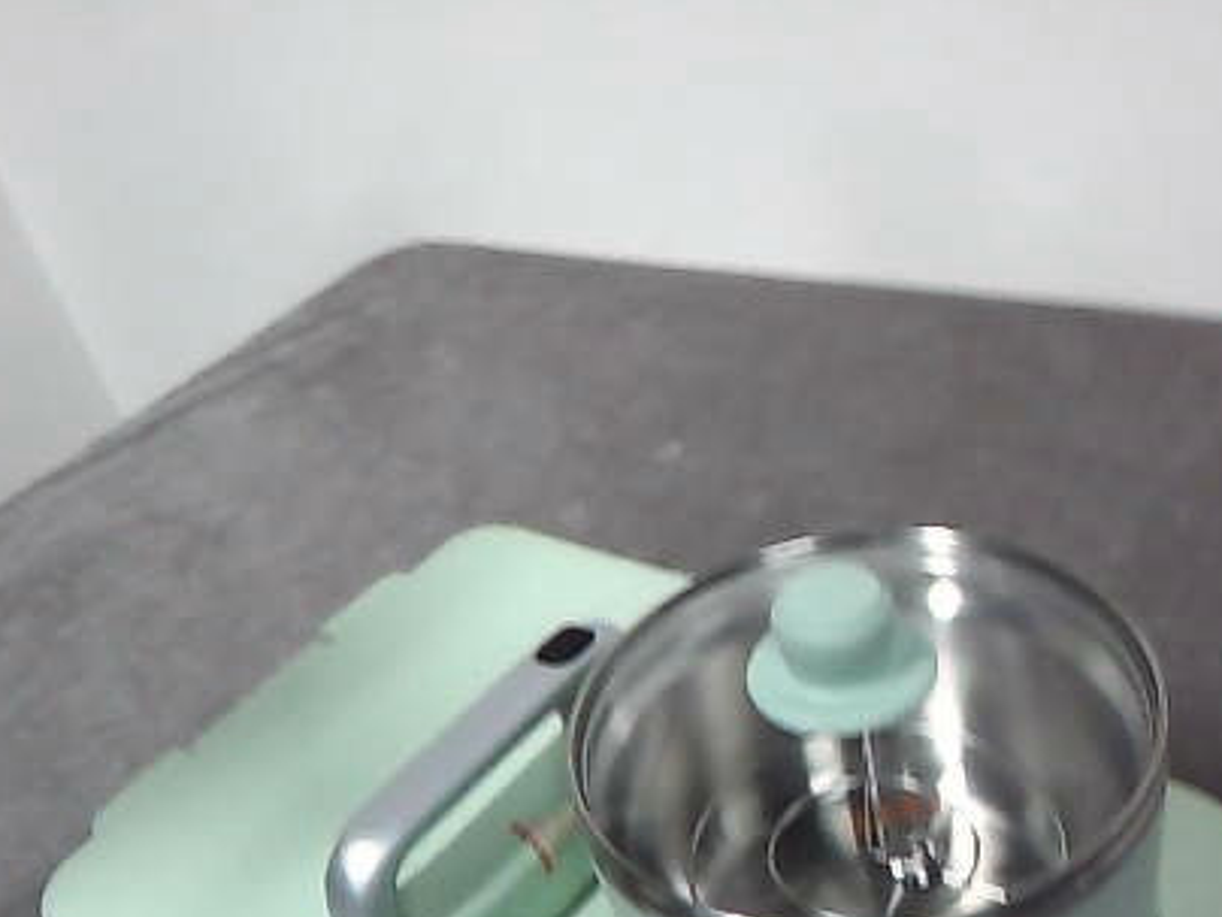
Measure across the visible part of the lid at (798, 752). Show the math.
Physical size ≈ 15.3 cm
Edge pixels: (576, 771), (1164, 722)
Size in the image = √((1164 - 576)² + (771 - 722)²) = 590 px
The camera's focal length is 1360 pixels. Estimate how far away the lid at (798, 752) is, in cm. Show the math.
Depth = focal length × physical size / size in the image = 1360 × 15.3 / 590 = 35.3 cm
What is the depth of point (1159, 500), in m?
0.617
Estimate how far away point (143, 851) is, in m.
0.486
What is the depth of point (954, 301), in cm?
79.9
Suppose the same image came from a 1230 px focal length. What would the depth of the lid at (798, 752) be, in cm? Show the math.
Depth = focal length × physical size / size in the image = 1230 × 15.3 / 590 = 31.9 cm
